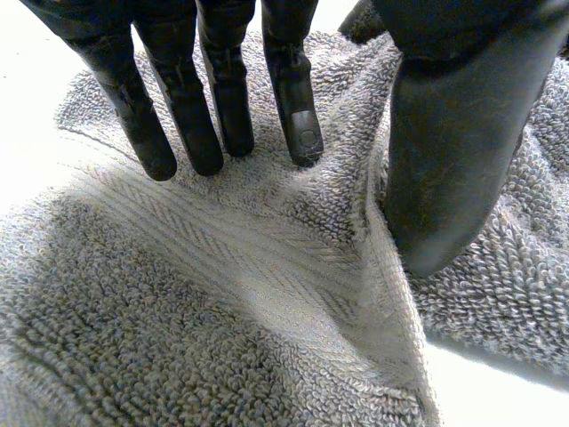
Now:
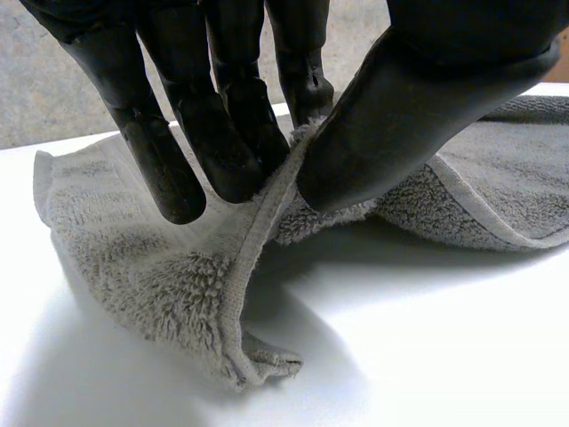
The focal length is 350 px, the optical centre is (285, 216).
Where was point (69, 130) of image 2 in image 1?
out of view
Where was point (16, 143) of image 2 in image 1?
out of view
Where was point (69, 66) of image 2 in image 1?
out of view
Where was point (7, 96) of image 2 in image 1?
out of view
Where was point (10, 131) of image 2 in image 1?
out of view
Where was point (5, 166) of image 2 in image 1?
out of view
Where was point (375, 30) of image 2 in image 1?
out of view
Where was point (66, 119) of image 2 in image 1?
out of view
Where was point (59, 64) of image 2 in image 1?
out of view
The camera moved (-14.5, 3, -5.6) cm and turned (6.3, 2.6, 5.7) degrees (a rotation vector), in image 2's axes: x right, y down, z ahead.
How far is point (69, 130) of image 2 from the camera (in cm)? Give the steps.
Same point in image 1: out of view, so can't triangulate
Estimated depth ≈ 56.7 cm
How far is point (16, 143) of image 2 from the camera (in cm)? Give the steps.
Same point in image 1: out of view, so can't triangulate
Estimated depth ≈ 53.6 cm
